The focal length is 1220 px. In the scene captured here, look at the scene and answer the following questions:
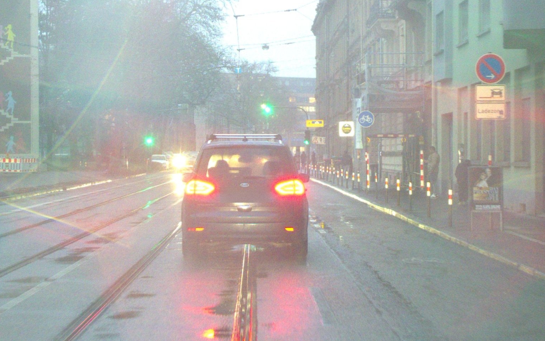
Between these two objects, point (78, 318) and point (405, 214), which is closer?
point (78, 318)

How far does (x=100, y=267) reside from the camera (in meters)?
16.5

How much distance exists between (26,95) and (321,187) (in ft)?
209

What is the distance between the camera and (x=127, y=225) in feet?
54.5

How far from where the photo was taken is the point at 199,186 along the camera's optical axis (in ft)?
54.9

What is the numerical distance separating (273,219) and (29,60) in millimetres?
63797

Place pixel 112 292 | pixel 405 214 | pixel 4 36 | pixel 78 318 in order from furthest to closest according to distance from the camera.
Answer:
1. pixel 4 36
2. pixel 405 214
3. pixel 112 292
4. pixel 78 318

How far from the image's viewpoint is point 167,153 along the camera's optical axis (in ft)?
54.9

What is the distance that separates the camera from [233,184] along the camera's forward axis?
16715mm

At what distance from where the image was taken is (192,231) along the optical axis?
658 inches

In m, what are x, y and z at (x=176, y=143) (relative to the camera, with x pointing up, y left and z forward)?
(0.36, 1.31, 16.64)

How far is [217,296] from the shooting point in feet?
54.6

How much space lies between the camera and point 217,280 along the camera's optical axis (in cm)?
1658

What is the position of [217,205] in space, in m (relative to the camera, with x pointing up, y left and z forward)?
(-0.47, 0.75, 16.66)

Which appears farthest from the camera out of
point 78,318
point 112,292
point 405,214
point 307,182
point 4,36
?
point 4,36

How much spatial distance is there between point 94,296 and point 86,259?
378 centimetres

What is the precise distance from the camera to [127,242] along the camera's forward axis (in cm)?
1663

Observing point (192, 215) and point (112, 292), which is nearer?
point (112, 292)

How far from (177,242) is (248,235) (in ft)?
3.21

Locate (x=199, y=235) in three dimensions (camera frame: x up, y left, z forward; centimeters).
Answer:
(-88, 100, 1671)

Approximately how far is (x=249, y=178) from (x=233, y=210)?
50 cm

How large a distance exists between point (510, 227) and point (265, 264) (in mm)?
8500

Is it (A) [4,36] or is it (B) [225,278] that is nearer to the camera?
(B) [225,278]
